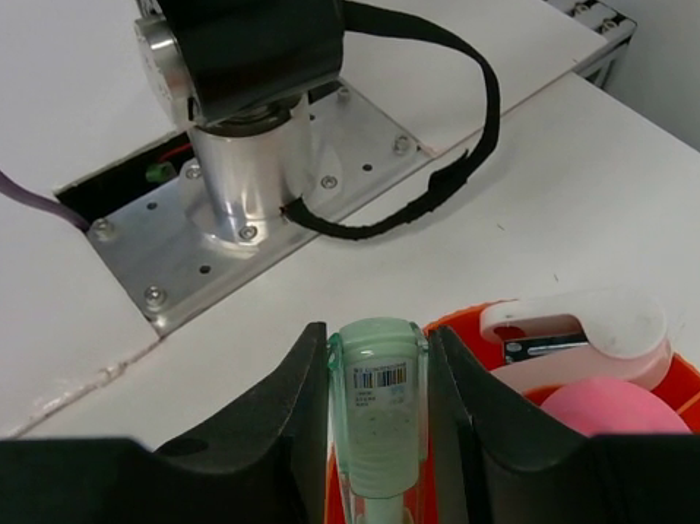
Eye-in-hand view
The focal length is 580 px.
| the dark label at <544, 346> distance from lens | 0.193 meters. |
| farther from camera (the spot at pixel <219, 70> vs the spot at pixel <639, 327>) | The spot at pixel <219, 70>. |
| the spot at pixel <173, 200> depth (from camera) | 0.355 meters. |
